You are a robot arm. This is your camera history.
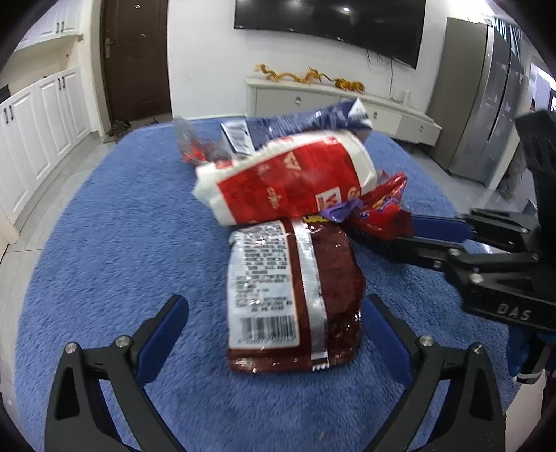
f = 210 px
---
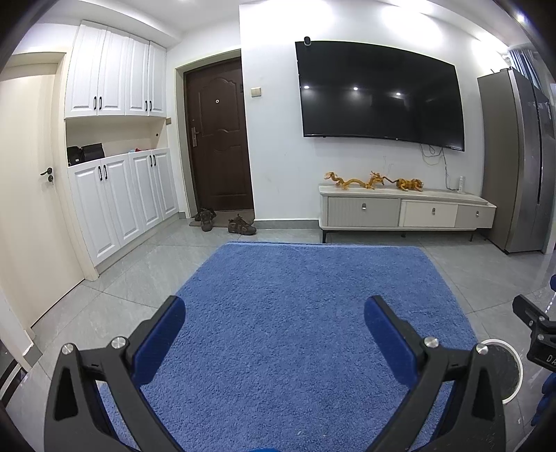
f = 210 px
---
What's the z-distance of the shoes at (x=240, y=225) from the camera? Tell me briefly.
192.3 centimeters or so.
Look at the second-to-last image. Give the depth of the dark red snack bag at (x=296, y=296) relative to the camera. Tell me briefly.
The camera is 12.4 centimeters from the dark red snack bag at (x=296, y=296).
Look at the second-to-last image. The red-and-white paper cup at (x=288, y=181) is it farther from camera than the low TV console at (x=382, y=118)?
No.
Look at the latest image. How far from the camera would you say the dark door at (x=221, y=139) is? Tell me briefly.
Roughly 235.2 centimeters from the viewpoint.
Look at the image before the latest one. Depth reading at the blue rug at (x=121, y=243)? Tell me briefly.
It's about 17.5 centimeters away.
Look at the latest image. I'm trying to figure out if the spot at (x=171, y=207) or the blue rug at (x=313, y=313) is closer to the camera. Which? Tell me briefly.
The blue rug at (x=313, y=313) is nearer the lens.
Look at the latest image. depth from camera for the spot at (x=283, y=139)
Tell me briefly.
Somewhere near 166.9 centimeters.
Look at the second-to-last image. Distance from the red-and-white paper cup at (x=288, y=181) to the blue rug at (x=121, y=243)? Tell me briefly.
They're about 17.2 centimeters apart.
